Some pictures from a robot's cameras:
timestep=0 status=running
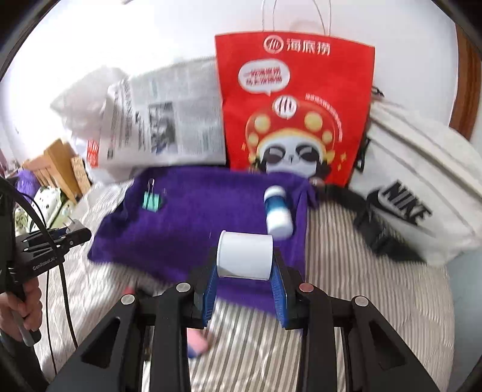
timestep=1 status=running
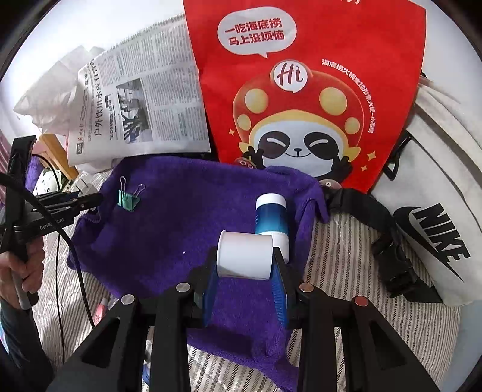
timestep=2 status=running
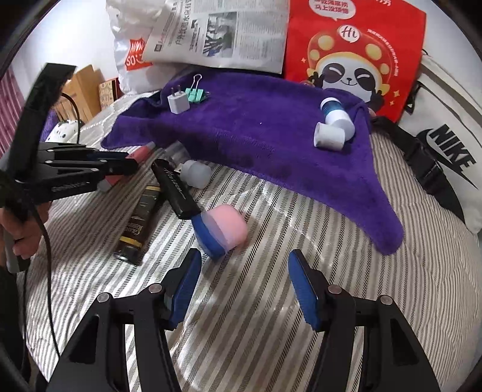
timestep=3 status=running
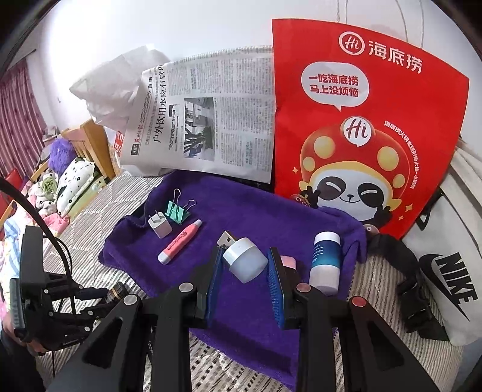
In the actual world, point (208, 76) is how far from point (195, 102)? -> 49 mm
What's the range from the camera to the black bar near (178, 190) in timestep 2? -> 151 mm
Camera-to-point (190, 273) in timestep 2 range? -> 88 mm
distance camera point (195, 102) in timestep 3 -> 248 mm
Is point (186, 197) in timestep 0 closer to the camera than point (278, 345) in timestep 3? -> no
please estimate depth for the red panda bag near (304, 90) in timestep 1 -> 146 mm
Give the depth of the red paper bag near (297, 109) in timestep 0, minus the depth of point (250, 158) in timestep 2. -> 80 mm
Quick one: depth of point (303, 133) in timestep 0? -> 261 mm
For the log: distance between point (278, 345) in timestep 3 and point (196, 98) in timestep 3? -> 346 mm
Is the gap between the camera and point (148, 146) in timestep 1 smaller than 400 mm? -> yes
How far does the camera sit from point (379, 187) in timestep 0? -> 243 mm
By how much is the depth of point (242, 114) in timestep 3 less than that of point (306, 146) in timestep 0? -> 45 mm
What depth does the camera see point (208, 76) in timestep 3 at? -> 213 mm
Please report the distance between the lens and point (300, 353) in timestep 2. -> 89 mm
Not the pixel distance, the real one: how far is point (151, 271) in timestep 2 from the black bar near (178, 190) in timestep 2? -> 71 mm
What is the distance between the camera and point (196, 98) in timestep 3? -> 244 mm
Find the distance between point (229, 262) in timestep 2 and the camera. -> 129 mm
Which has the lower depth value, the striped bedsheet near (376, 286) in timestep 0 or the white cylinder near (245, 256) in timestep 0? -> the white cylinder
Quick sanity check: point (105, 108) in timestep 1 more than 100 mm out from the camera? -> yes
